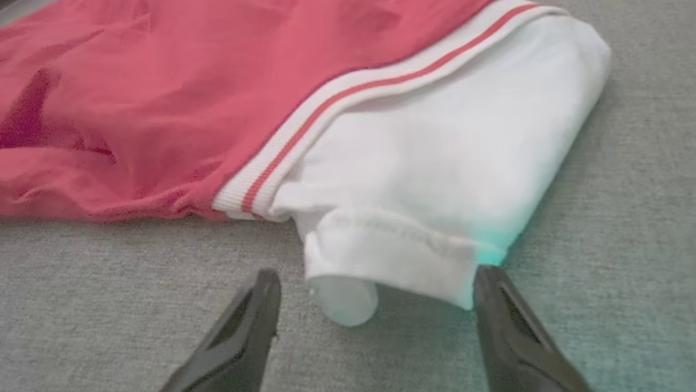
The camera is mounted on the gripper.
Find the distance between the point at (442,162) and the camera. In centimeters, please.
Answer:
about 13.7 cm
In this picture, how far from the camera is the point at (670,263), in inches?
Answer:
about 4.6 in
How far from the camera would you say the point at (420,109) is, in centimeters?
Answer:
about 15.8 cm
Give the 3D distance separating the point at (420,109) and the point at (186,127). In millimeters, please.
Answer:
about 77 mm
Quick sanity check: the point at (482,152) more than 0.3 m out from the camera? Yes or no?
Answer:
no
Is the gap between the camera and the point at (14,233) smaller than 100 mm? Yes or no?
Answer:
no
